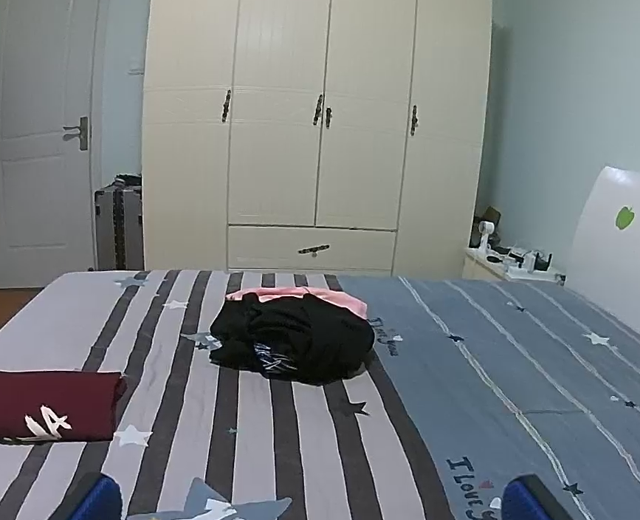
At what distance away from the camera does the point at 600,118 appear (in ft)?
5.396

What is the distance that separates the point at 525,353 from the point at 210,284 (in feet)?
3.034

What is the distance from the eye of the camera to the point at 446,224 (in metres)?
2.204

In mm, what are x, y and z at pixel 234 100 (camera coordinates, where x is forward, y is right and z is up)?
(1896, -367, 710)

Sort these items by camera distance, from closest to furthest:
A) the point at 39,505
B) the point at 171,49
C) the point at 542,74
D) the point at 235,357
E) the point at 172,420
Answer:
the point at 39,505 < the point at 172,420 < the point at 235,357 < the point at 171,49 < the point at 542,74

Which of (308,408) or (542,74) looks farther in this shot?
(542,74)

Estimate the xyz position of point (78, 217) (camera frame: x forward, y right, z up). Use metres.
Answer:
(2.417, -1.412, 0.299)

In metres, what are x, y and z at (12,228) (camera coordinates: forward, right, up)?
(2.366, -1.894, 0.278)

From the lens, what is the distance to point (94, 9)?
2107mm

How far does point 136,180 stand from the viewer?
2192 mm

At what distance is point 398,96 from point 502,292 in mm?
1025

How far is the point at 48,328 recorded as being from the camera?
0.998m

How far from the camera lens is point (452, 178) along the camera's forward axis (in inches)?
84.27

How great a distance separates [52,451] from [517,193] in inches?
95.97

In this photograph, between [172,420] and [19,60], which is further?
[19,60]

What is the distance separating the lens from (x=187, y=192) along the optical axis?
1.971 metres

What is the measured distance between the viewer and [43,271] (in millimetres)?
2460

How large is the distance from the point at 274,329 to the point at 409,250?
144.1cm

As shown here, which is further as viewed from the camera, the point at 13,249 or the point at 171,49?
the point at 13,249

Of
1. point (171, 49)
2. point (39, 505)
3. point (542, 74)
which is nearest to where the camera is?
point (39, 505)

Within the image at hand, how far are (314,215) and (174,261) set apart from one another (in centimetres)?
67.8

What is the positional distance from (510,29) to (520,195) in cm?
109.7

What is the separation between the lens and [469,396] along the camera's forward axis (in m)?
0.859
